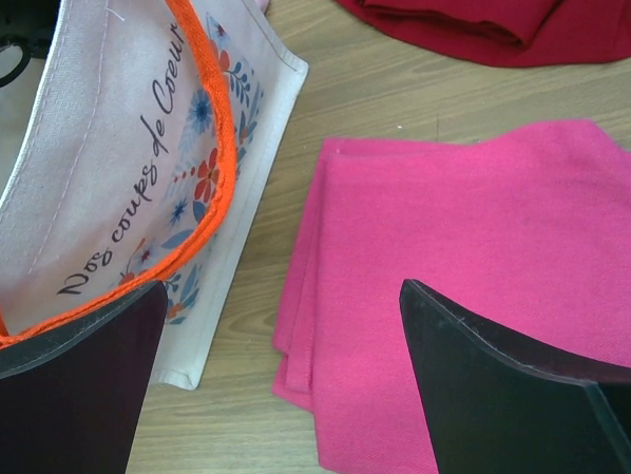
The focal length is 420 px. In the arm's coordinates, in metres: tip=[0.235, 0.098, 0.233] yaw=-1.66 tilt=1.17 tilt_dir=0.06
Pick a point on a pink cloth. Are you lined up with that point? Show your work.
Pink cloth: at (513, 223)
Spot straight below the gripper: (366, 322)
Offset right in the picture ≈ 0.112 m
Offset up in the picture ≈ 0.069 m
Picture right, in the arm's axes = (cos(yaw), sin(yaw)) = (cos(-1.66), sin(-1.66)) = (-0.089, -0.996)
Picture up, in the arm's axes = (-sin(yaw), cos(yaw)) = (0.996, -0.089)
Move = offset right · picture right + offset up · picture up = 0.112 · (-0.089, -0.996) + 0.069 · (0.996, -0.089) = (0.059, -0.118) m
Target = tip + move = (0.235, 0.098) + (0.059, -0.118) = (0.294, -0.020) m
Length of the move = √(0.059² + (-0.118)²) = 0.132 m
Lined up (within 0.02 m)? 0.132 ≥ 0.02, so no
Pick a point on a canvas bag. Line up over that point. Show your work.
Canvas bag: at (161, 110)
Spot straight below the gripper: (366, 322)
Offset right in the picture ≈ -0.085 m
Offset up in the picture ≈ 0.111 m
Picture right, in the arm's axes = (cos(yaw), sin(yaw)) = (cos(-1.66), sin(-1.66)) = (-0.089, -0.996)
Picture up, in the arm's axes = (-sin(yaw), cos(yaw)) = (0.996, -0.089)
Move = offset right · picture right + offset up · picture up = -0.085 · (-0.089, -0.996) + 0.111 · (0.996, -0.089) = (0.118, 0.075) m
Target = tip + move = (0.235, 0.098) + (0.118, 0.075) = (0.353, 0.173) m
Length of the move = √(0.118² + 0.075²) = 0.140 m
Lined up to begin with (within 0.02 m)? 0.140 ≥ 0.02, so no
